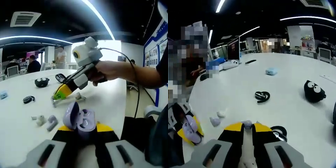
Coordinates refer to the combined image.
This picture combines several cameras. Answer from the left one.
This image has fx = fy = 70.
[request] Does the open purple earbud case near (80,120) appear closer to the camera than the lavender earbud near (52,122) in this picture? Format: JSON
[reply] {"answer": true}
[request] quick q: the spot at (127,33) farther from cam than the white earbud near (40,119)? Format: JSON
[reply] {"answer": true}
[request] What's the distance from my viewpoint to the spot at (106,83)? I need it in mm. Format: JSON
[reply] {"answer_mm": 389}
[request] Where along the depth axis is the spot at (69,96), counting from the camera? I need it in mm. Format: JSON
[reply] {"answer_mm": 231}
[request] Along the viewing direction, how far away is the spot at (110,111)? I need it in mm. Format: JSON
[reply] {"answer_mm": 161}
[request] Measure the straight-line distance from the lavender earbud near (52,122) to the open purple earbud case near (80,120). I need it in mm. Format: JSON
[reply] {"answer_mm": 66}
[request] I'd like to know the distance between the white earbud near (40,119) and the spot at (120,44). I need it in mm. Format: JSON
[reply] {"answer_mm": 5032}
